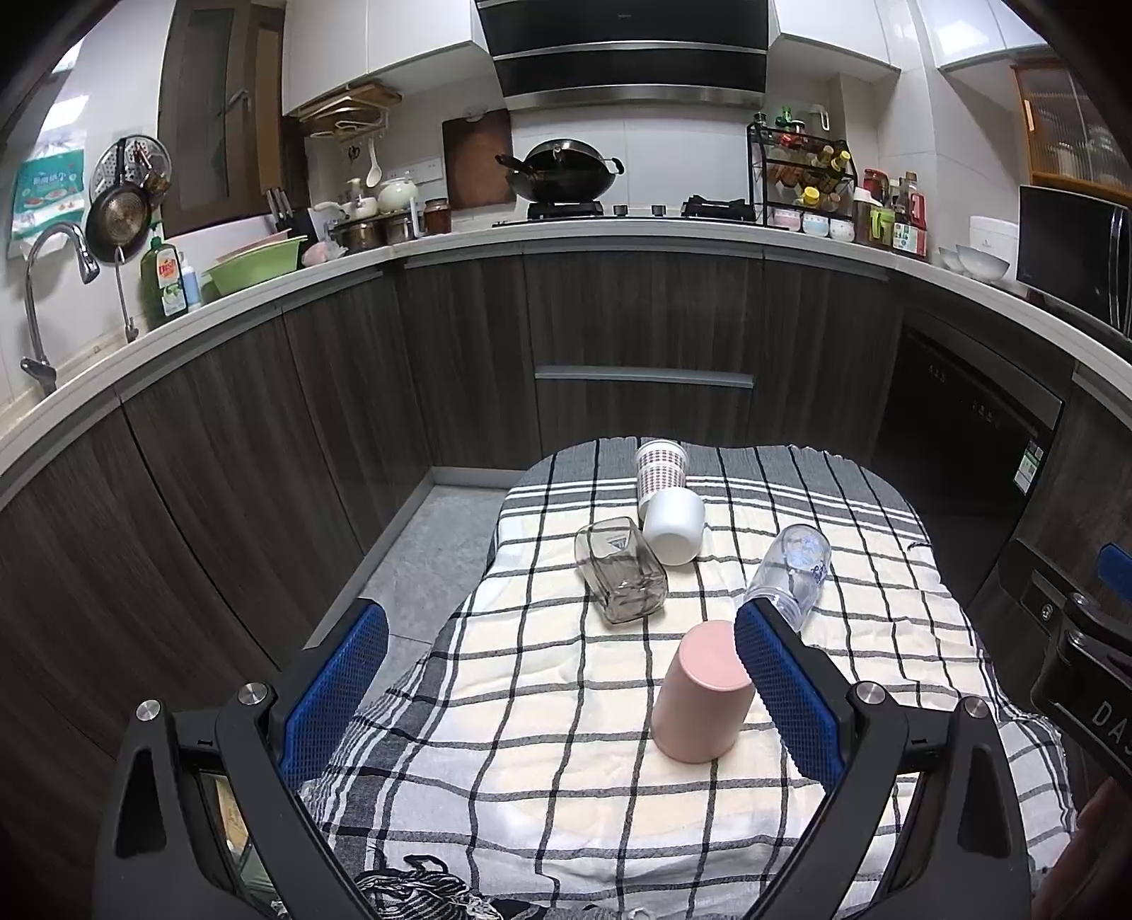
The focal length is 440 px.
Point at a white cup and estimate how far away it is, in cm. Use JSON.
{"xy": [674, 526], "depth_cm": 42.7}
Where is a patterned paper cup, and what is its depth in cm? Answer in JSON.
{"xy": [659, 466], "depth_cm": 51.4}
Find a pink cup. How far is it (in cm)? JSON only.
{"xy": [701, 693], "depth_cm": 23.3}
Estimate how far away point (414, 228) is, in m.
1.301
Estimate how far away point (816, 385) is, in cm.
99.4
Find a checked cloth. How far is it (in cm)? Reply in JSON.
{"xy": [567, 743], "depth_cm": 29.8}
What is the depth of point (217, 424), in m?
0.571
